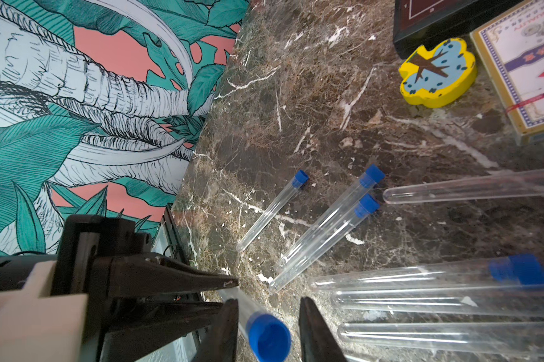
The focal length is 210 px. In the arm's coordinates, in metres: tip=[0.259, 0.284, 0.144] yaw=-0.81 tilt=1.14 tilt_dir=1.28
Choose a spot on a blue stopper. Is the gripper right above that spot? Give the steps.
Blue stopper: at (269, 335)
Going straight down, the gripper lands at: (266, 308)
Error right in the image: about 0.004 m
Error up in the image: about -0.010 m
Image right, in the arm's axes = (cos(yaw), sin(yaw)) = (cos(-0.81), sin(-0.81)) = (0.689, -0.724)
Image up, in the arm's axes = (-sin(yaw), cos(yaw)) = (0.724, 0.689)
Move = error right * image right + error up * image up = 0.004 * (0.689, -0.724) + (-0.010) * (0.724, 0.689) = (-0.004, -0.010) m
New position = tip + move = (0.259, 0.284) + (-0.004, -0.010) = (0.255, 0.274) m
Distance to move = sqrt((-0.004)^2 + (-0.010)^2) = 0.011 m
Lined up (within 0.02 m)? 0.011 < 0.02, so yes
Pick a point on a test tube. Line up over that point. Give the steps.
Test tube: at (291, 189)
Going straight down, the gripper lands at: (266, 308)
Error right in the image: about -0.084 m, ignoring height (the point only appears right of the landing spot because of the viewpoint)
Error up in the image: about 0.128 m
Image right, in the arm's axes = (cos(yaw), sin(yaw)) = (cos(-0.81), sin(-0.81)) = (0.689, -0.724)
Image up, in the arm's axes = (-sin(yaw), cos(yaw)) = (0.724, 0.689)
Move = error right * image right + error up * image up = -0.084 * (0.689, -0.724) + 0.128 * (0.724, 0.689) = (0.035, 0.149) m
New position = tip + move = (0.259, 0.284) + (0.035, 0.149) = (0.294, 0.433) m
Distance to move = sqrt(0.035^2 + 0.149^2) = 0.153 m
Lined up to begin with (within 0.02 m)? 0.153 >= 0.02, so no
